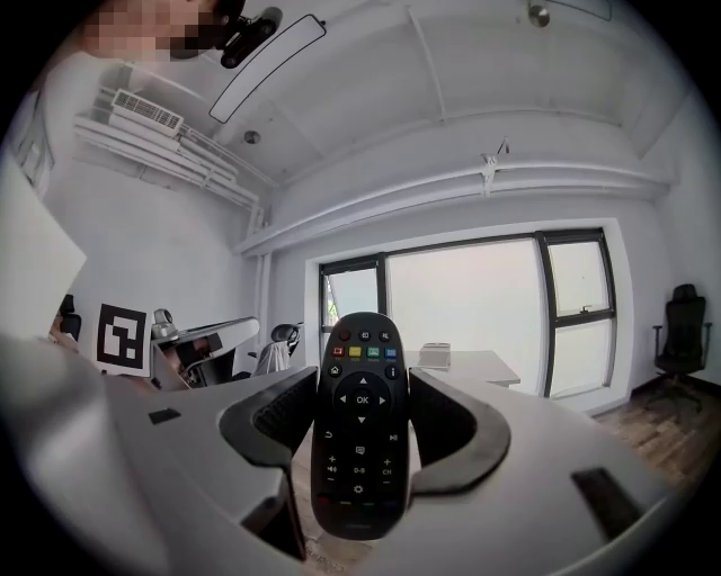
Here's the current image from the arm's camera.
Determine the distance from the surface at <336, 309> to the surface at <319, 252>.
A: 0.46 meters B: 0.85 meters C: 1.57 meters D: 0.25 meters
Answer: B
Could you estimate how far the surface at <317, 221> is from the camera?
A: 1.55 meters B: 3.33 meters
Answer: A
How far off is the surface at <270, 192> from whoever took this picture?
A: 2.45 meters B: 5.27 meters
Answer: A
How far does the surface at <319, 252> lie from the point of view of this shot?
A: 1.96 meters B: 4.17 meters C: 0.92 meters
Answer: A
